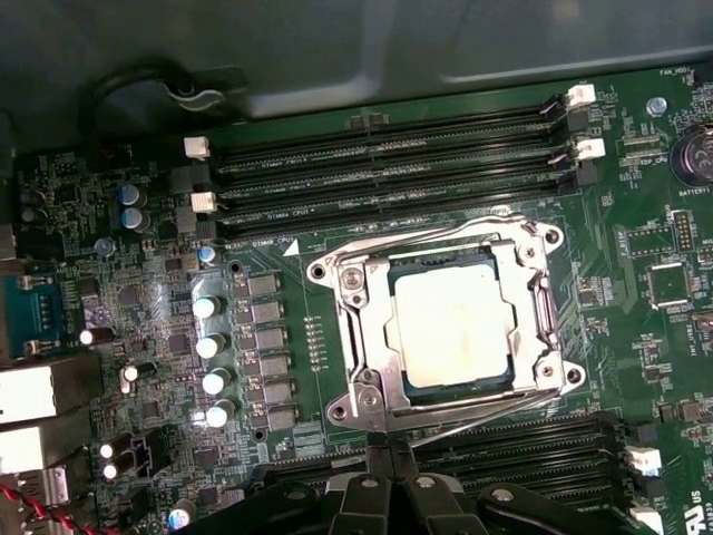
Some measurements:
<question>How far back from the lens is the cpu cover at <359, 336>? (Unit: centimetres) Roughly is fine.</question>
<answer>about 17 centimetres</answer>
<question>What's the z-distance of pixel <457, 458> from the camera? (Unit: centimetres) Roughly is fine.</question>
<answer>about 17 centimetres</answer>
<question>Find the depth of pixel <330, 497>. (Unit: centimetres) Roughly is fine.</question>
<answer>about 10 centimetres</answer>
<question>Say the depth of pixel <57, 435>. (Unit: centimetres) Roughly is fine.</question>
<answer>about 15 centimetres</answer>
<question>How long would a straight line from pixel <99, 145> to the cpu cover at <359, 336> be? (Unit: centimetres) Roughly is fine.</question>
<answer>about 12 centimetres</answer>
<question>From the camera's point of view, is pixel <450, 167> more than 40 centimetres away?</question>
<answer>no</answer>
